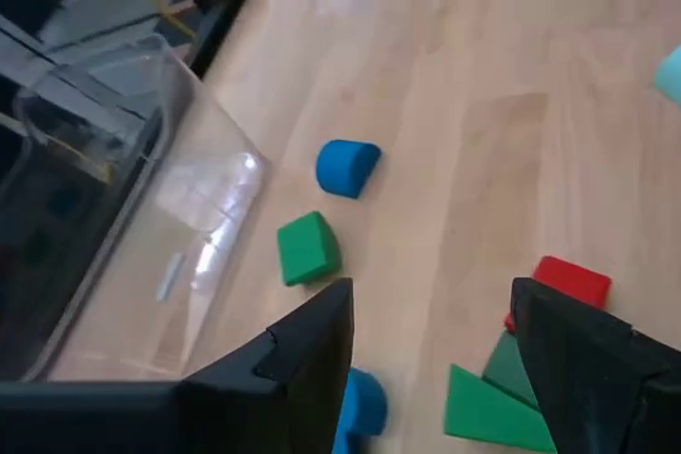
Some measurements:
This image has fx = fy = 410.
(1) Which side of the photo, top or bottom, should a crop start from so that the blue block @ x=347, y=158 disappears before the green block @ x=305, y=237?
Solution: Top.
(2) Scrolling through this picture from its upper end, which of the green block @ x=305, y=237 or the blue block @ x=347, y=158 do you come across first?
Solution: The blue block.
